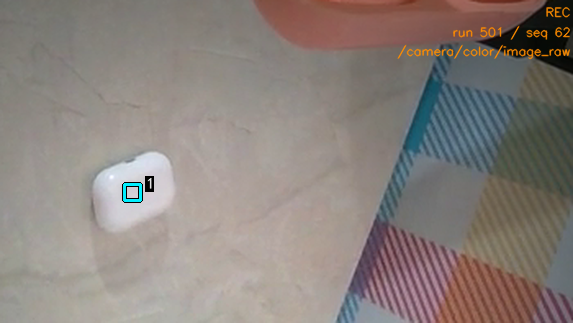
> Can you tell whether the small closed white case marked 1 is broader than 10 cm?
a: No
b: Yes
a
